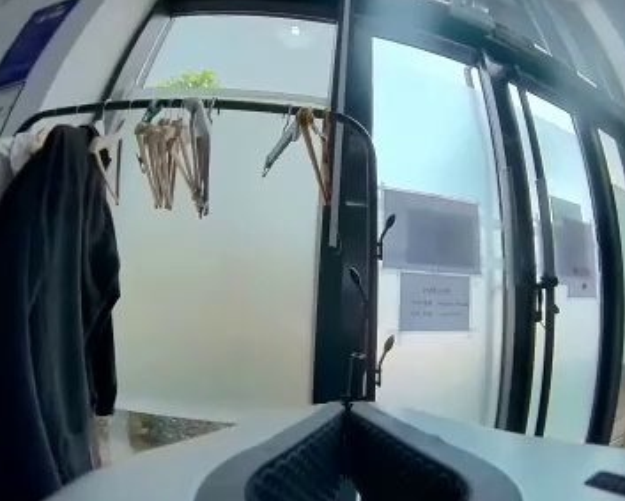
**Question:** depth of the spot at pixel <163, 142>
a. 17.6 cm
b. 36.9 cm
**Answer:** b

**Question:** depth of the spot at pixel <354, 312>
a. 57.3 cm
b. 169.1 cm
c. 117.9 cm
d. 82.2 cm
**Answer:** d

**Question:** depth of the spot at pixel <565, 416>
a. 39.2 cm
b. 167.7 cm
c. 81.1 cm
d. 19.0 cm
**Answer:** c

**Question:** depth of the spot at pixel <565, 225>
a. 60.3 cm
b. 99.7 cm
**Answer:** b

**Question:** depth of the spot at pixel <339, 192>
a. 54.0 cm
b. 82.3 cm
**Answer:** b

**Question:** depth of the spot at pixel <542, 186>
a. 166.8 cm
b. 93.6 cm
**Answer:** b

